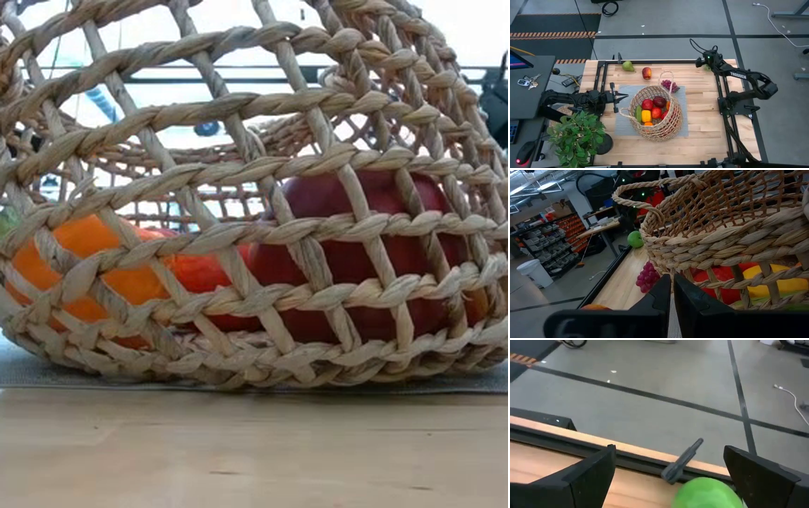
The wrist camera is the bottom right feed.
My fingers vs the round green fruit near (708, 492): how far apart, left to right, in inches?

It's 1.8 inches right.

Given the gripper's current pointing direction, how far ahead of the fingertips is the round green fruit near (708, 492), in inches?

1.4 inches along the approach axis.

